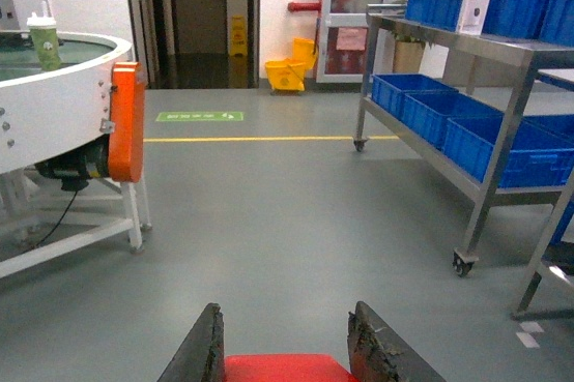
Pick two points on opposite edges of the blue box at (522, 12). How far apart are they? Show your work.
Actual size ≈ 23.6 cm
Endpoints: (489, 7), (543, 16)
Size in the image = √((543 − 489)² + (16 − 7)²) = 55 px
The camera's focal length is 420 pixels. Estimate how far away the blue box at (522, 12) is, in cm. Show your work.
Depth = focal length × actual size ÷ size in the image = 420 × 23.6 ÷ 55 = 180.2 cm
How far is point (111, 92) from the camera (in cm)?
149.4
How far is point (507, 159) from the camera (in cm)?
148.8
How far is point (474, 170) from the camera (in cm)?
169.8
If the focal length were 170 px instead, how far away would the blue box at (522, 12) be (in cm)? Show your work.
Depth = focal length × actual size ÷ size in the image = 170 × 23.6 ÷ 55 = 72.9 cm
